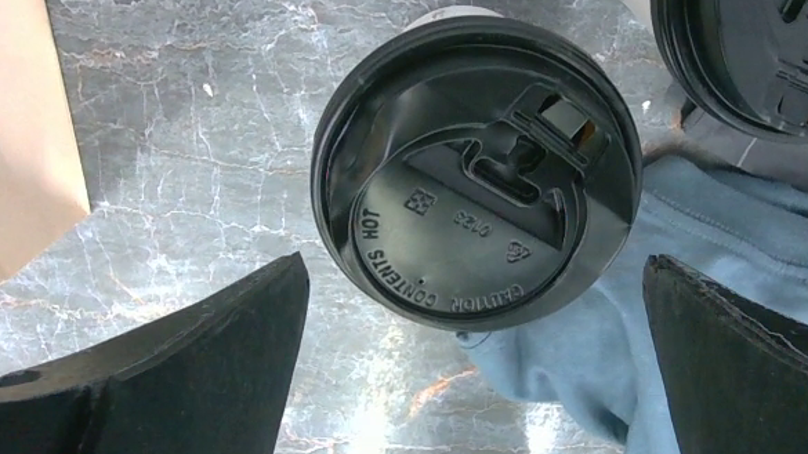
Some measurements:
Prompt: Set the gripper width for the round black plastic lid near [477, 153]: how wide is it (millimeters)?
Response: Around 84 mm across.

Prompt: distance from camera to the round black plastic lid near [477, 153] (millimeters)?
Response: I'd say 144 mm.

